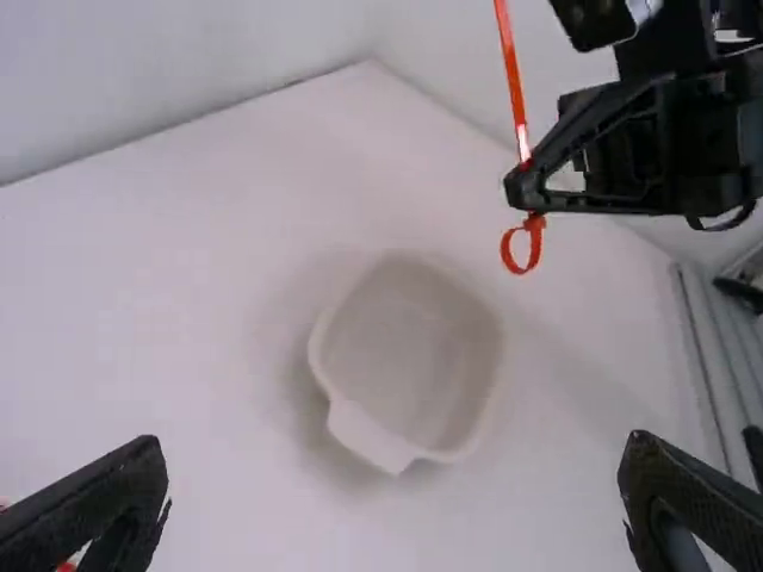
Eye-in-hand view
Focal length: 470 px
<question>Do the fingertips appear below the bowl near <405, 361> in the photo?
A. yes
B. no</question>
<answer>A</answer>
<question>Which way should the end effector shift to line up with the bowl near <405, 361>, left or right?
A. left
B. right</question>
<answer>B</answer>
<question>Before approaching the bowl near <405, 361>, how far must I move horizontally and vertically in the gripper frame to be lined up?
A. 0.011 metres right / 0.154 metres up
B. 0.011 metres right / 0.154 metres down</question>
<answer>B</answer>
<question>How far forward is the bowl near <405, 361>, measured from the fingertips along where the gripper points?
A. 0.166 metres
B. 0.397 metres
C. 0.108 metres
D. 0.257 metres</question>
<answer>D</answer>
